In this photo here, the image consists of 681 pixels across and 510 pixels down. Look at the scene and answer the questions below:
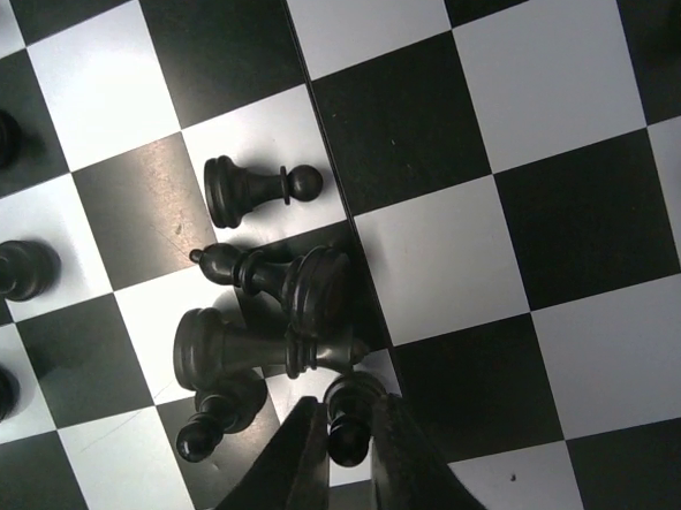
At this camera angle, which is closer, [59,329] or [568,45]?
[568,45]

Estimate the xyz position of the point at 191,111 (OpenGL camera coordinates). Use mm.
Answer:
(-35, 33, -105)

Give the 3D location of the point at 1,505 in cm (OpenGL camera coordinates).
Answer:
(-9.8, -7.3, -13.0)

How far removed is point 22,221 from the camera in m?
0.116

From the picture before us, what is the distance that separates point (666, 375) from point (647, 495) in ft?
0.095

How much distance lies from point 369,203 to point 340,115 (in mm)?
20

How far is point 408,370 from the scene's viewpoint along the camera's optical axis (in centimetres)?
10.5

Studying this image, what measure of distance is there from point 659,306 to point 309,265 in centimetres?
7.5

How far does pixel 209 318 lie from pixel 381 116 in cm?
5.8

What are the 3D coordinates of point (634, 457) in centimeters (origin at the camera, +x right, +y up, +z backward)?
(6.6, -4.6, -10.0)

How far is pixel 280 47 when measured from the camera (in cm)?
10.0

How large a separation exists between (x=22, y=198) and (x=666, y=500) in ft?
0.560

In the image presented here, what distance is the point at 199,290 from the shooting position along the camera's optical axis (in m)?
0.111

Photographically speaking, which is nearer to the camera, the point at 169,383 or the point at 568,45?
the point at 568,45

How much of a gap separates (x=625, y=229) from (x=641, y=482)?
2.29 inches

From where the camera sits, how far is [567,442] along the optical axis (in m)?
0.102

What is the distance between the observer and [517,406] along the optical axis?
102 millimetres

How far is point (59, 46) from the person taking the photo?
108 millimetres

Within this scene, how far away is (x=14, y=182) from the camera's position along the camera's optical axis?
0.115 metres

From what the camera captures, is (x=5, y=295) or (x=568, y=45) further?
(x=5, y=295)

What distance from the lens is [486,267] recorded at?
99 mm
